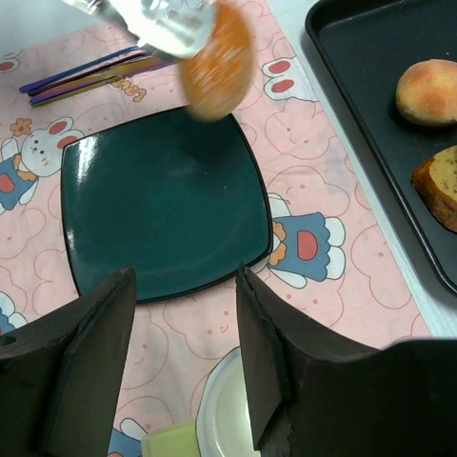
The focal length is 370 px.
Range to the plate @ column 163, row 200? Answer in a sentence.

The depth is 34.5 cm.

How much left-right adjustment before the fingers are lined up with the plate @ column 163, row 200? Tell me briefly.

About 3.0 cm to the left.

